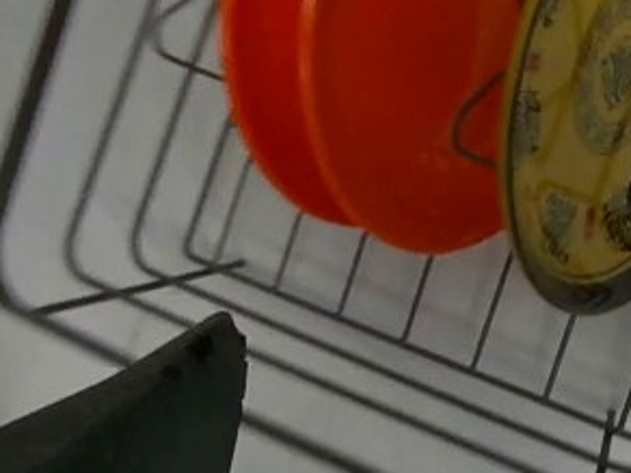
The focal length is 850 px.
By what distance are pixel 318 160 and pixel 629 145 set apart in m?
0.09

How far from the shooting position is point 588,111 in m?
0.23

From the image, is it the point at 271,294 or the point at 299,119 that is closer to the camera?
the point at 299,119

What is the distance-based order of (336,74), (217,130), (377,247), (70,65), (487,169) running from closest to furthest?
(336,74)
(487,169)
(377,247)
(217,130)
(70,65)

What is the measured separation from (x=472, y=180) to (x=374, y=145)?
45 mm

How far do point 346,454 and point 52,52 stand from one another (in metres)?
0.24

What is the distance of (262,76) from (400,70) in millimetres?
42

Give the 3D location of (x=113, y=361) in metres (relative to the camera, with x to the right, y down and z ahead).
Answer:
(-0.090, 0.057, 0.414)

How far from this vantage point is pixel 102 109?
42.2 cm

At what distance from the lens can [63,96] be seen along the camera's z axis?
17.02 inches

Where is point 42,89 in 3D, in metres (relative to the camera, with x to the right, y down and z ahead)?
(-0.130, -0.072, 0.438)

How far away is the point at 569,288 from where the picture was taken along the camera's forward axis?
0.24 m

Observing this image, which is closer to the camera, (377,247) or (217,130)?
(377,247)

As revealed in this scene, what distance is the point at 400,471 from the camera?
35.2cm

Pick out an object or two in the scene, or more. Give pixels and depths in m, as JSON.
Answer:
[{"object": "orange plates", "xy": [390, 33], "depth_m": 0.247}, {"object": "rack", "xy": [420, 398], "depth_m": 0.349}]

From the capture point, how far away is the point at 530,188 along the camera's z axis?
0.21 meters

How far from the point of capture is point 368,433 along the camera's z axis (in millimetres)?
359

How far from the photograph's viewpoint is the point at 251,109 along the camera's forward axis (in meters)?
0.24
